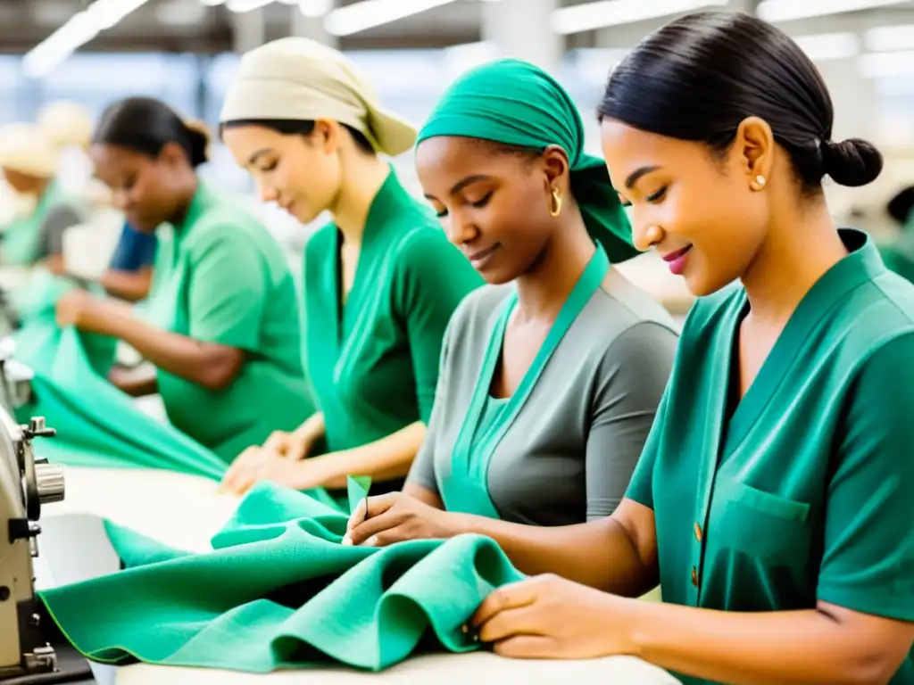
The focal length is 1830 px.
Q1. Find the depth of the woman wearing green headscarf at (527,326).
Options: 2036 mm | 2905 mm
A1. 2036 mm

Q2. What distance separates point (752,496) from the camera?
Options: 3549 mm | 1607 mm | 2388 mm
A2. 1607 mm

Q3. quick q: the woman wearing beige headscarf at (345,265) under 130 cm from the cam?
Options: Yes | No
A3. No

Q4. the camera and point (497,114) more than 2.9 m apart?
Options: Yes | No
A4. No

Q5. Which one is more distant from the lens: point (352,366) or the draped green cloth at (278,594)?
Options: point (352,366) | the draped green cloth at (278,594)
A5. point (352,366)

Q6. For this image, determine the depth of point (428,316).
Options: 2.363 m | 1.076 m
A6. 2.363 m

